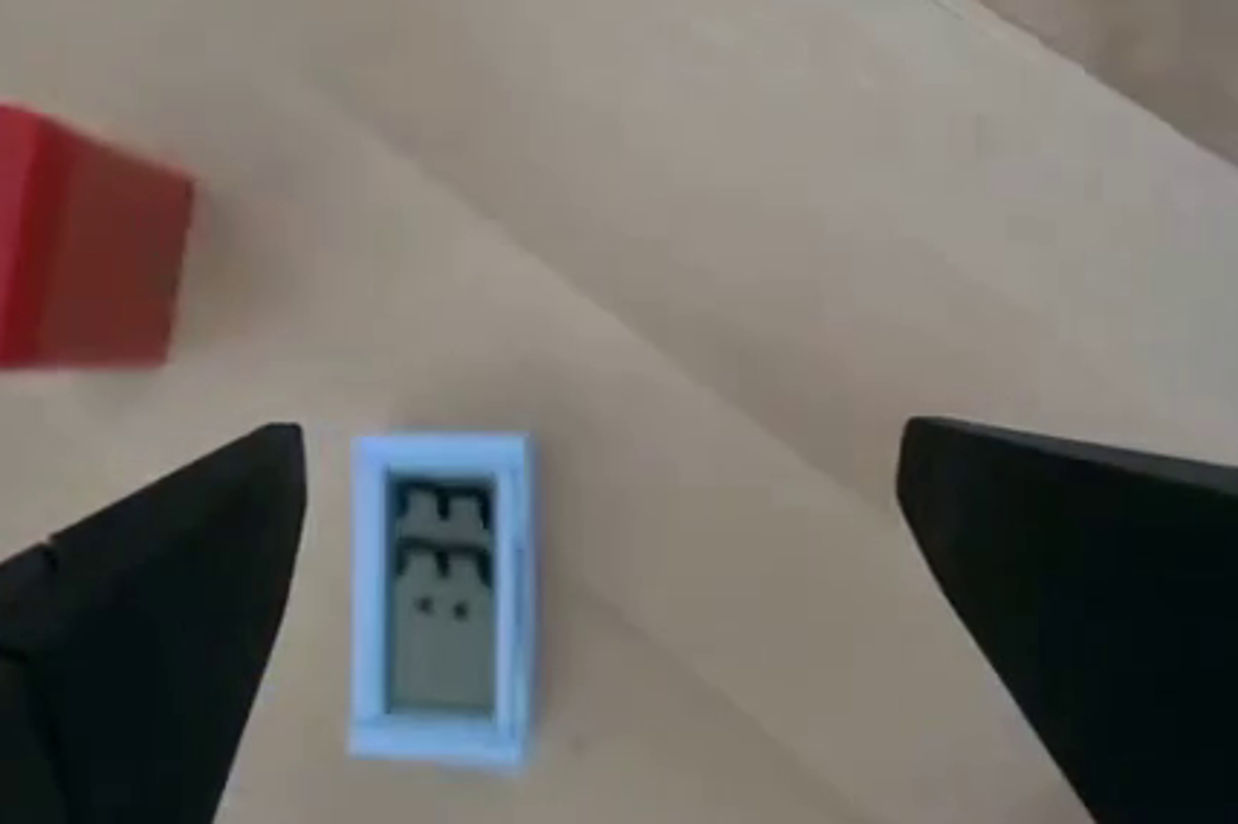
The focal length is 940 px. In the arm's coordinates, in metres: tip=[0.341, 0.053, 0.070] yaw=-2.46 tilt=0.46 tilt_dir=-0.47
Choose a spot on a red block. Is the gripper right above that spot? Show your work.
Red block: at (30, 224)
Where the gripper would land: (659, 422)
Offset right in the picture ~ -0.103 m
Offset up in the picture ~ 0.036 m
Picture right, in the arm's axes = (cos(yaw), sin(yaw)) = (cos(-2.46), sin(-2.46)) = (-0.777, -0.630)
Picture up, in the arm's axes = (-sin(yaw), cos(yaw)) = (0.630, -0.777)
Move = offset right * picture right + offset up * picture up = -0.103 * (-0.777, -0.630) + 0.036 * (0.630, -0.777) = (0.103, 0.037) m
Target = tip + move = (0.341, 0.053) + (0.103, 0.037) = (0.444, 0.090) m
Distance to move = sqrt(0.103**2 + 0.037**2) = 0.109 m
Lined up (within 0.02 m)? 0.109 >= 0.02, so no
